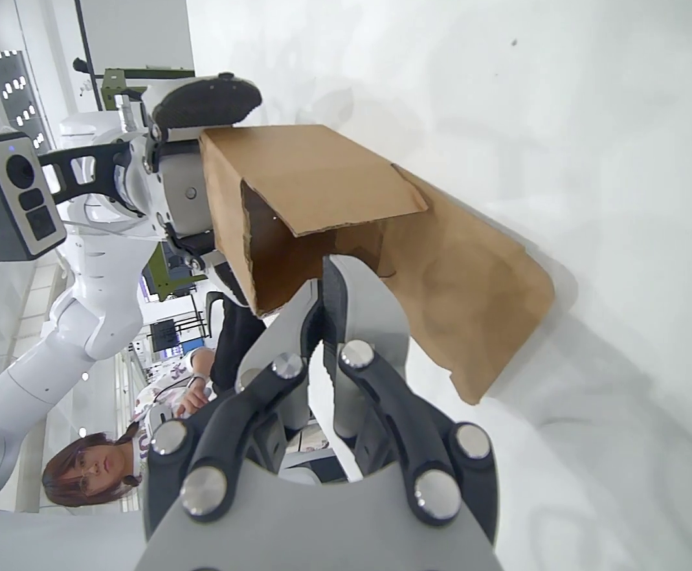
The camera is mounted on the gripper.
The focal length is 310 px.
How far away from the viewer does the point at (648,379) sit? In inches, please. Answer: 3.5 inches
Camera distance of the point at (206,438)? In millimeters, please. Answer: 66 millimeters
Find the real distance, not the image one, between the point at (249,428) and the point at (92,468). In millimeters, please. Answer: 1163 millimeters
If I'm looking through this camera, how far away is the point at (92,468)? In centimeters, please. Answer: 83.8 centimeters
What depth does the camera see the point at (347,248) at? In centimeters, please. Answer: 19.4 centimeters
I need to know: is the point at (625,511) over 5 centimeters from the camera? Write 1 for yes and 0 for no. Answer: 1
